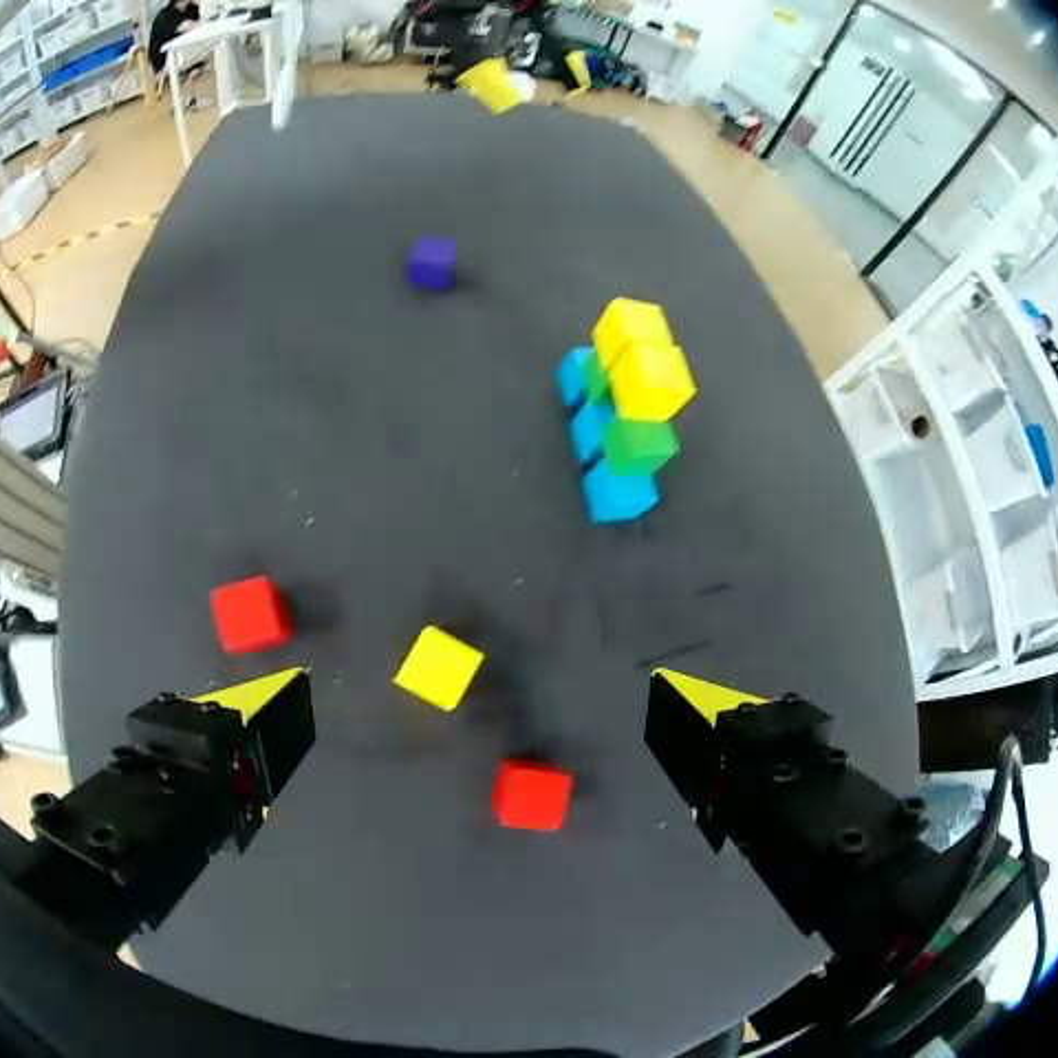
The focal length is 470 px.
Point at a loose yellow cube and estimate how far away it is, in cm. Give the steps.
Position in the image: (439, 664)
Opposite edges: (408, 651), (471, 687)
Apparent span = sqrt((471 - 408)^2 + (687 - 651)^2) = 73 px
Actual span ≈ 3.4 cm
Depth = focal length * actual span / apparent span = 470 * 3.4 / 73 = 21.9 cm
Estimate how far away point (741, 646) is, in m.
0.275
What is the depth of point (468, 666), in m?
0.209
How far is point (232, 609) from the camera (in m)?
0.193
